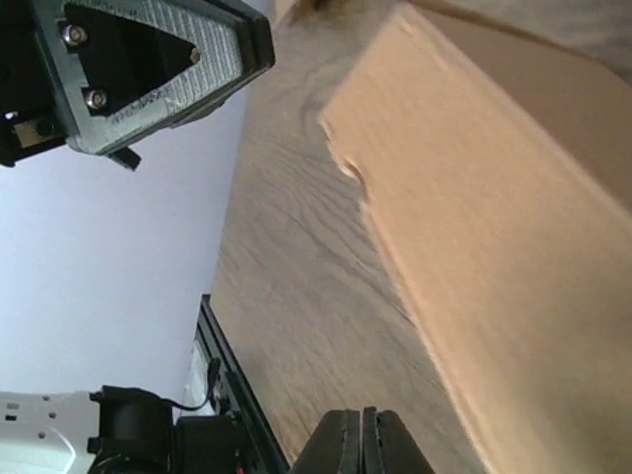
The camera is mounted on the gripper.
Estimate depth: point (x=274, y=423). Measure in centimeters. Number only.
49.9
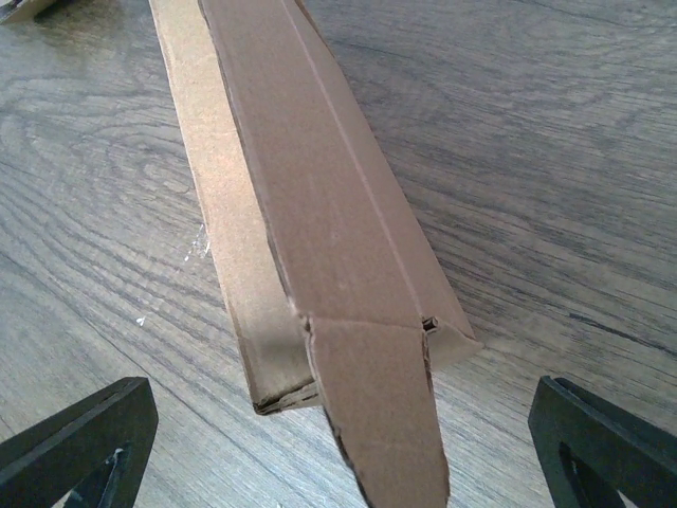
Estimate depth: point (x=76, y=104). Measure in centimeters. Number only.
33.1
